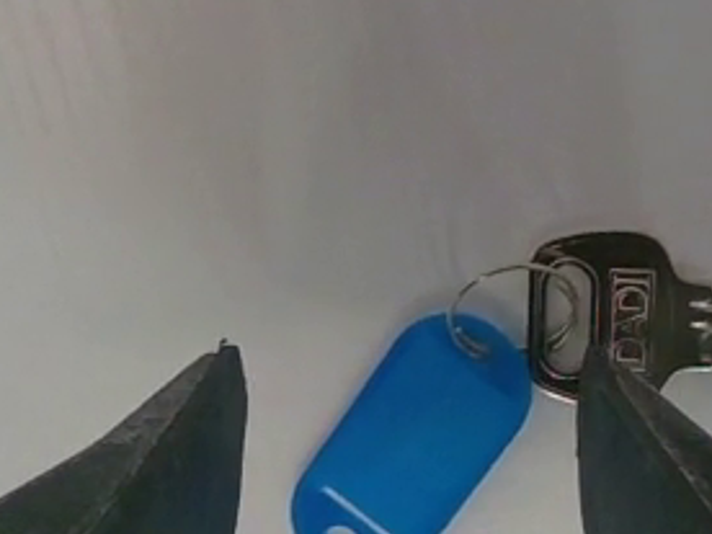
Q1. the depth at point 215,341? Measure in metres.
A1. 0.174

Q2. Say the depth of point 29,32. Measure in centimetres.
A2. 17.4

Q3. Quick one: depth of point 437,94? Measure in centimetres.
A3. 15.6

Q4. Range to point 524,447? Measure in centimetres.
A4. 16.2

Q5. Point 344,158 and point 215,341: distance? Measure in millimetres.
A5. 36

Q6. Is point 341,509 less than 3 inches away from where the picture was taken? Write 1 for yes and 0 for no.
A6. 0

